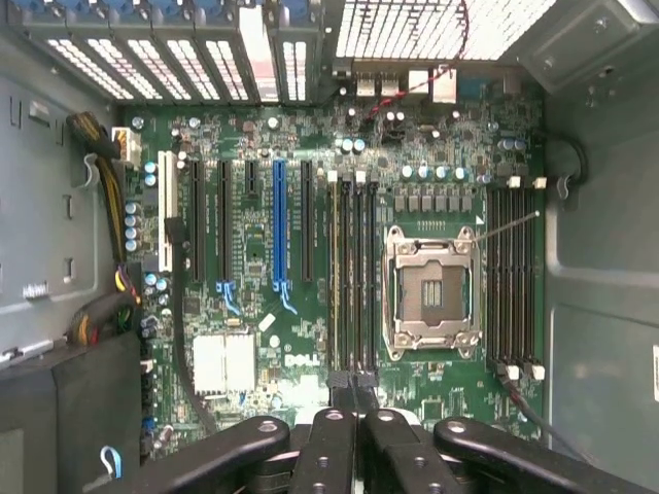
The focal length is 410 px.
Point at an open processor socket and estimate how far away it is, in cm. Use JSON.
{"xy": [429, 293], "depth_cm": 31.2}
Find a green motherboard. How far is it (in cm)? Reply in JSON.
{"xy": [258, 258], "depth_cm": 30.8}
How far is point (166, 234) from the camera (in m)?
0.283
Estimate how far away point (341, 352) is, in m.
0.309
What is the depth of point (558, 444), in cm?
30.9
